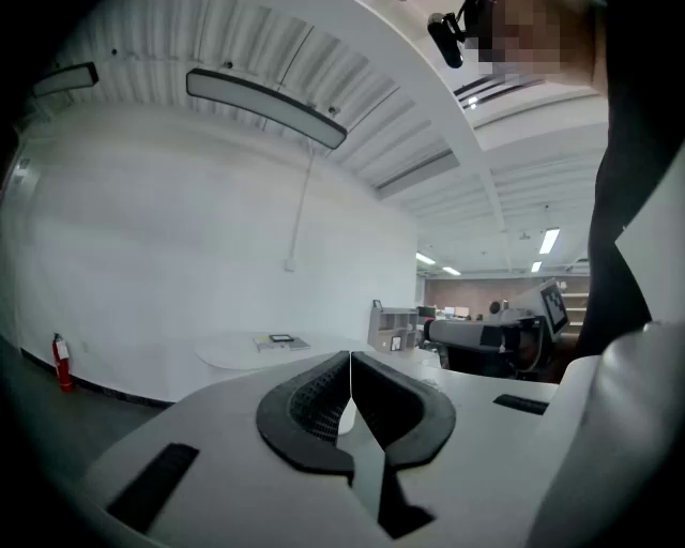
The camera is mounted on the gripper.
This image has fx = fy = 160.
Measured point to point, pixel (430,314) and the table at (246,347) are 396.9 centimeters apart.
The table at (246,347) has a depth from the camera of 84.7 centimeters.
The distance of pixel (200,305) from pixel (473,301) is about 672.5 centimeters.
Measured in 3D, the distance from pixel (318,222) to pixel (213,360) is 135.8 centimeters.
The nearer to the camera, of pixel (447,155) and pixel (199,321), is pixel (199,321).
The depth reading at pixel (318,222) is 152.0 centimeters.
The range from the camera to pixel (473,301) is 472.5 centimeters.
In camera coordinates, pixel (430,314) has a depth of 368.4 centimeters.
